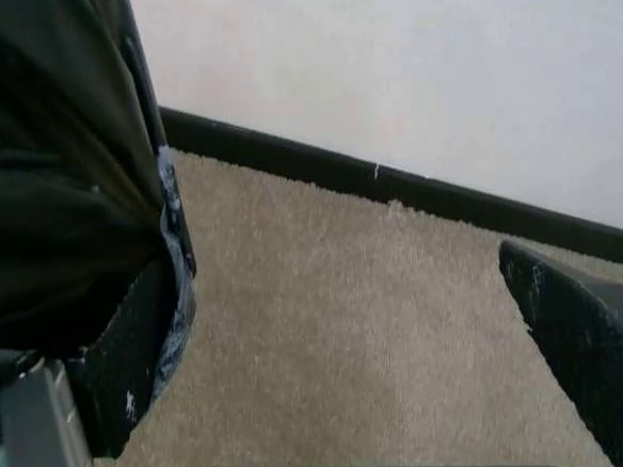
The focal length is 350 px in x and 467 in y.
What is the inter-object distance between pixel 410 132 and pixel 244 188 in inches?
9.47

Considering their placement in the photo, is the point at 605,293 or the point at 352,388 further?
the point at 352,388

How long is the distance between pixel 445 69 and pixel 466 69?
23 mm

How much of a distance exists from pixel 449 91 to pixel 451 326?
0.777ft

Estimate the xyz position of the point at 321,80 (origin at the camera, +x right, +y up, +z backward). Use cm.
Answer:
(1.2, 14.1, -42.3)

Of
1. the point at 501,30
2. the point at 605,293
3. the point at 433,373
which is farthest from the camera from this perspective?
the point at 433,373

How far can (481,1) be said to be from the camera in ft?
1.122

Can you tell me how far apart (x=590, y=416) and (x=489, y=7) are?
0.348 m

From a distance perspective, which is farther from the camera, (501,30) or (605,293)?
(501,30)

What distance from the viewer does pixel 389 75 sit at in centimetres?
40.5

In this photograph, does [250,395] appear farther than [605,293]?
Yes

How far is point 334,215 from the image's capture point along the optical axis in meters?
0.523

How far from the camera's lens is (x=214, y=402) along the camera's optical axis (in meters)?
0.373

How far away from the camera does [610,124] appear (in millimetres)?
413

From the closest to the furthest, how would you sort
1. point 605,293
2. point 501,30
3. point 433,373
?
point 605,293
point 501,30
point 433,373

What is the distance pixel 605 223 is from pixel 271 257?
49.7 cm

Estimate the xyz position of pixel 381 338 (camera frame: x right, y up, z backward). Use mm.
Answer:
(91, -104, -457)

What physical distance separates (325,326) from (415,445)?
0.148 meters

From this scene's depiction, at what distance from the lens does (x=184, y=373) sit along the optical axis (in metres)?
0.380

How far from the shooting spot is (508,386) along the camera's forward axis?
17.90 inches

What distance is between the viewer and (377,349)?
449mm

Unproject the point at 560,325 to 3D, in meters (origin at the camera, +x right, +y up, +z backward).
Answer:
(0.064, -0.018, -0.090)

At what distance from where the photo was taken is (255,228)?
487mm
